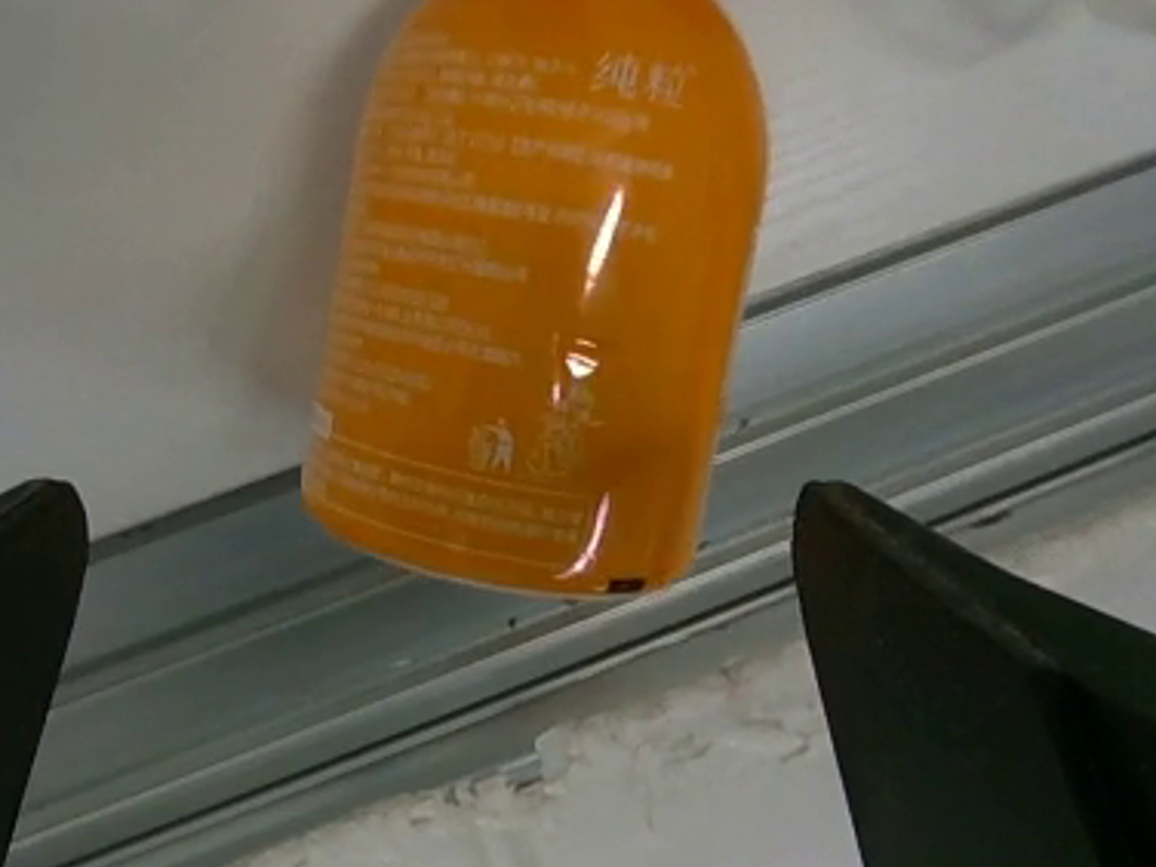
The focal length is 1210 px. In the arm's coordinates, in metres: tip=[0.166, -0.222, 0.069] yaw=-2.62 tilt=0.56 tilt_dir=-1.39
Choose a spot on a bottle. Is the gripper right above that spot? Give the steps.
Bottle: pixel (558, 179)
Spot straight below the gripper: (415, 454)
Error right in the image ≈ 0.021 m
Error up in the image ≈ 0.036 m
Image right, in the arm's axes = (cos(yaw), sin(yaw)) = (cos(-2.62), sin(-2.62)) = (-0.867, -0.498)
Image up, in the arm's axes = (-sin(yaw), cos(yaw)) = (0.498, -0.867)
Move = error right × image right + error up × image up = 0.021 × (-0.867, -0.498) + 0.036 × (0.498, -0.867) = (0.000, -0.042) m
Goal = tip + move = (0.166, -0.222) + (0.000, -0.042) = (0.166, -0.264) m
Distance to move = √(0.000² + (-0.042)²) = 0.042 m
Lined up (within 0.02 m)? 0.042 ≥ 0.02, so no
